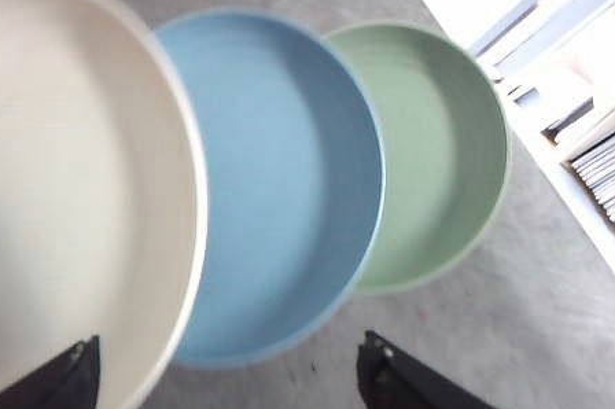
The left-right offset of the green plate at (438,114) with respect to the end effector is 6.0 inches right.
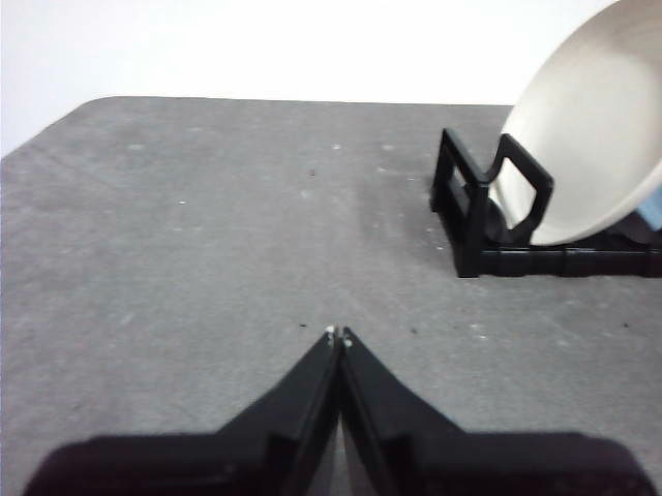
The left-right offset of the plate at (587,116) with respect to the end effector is 8.0 inches right.
